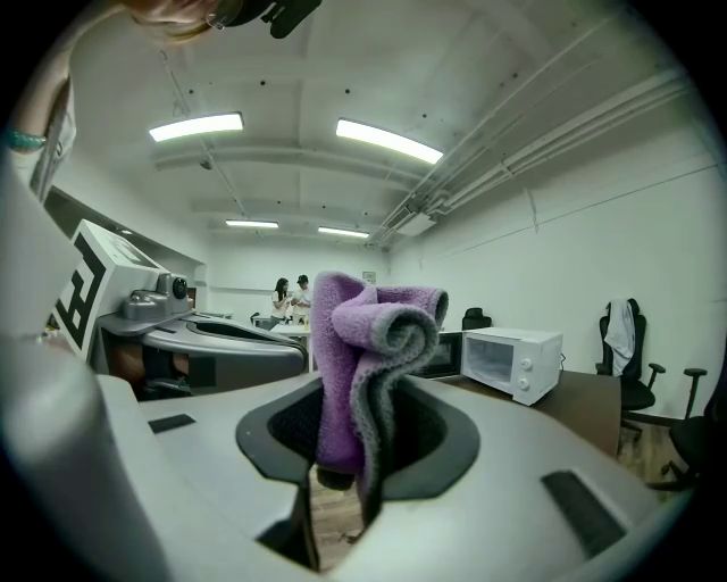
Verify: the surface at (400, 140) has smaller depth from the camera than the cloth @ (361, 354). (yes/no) no
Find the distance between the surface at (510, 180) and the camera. 183.0 centimeters
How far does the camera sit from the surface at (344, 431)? 7.0 centimeters
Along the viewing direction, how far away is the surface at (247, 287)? 438.6 centimeters
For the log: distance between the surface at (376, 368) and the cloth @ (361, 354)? 1.2 centimeters
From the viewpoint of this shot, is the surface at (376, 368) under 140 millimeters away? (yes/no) yes
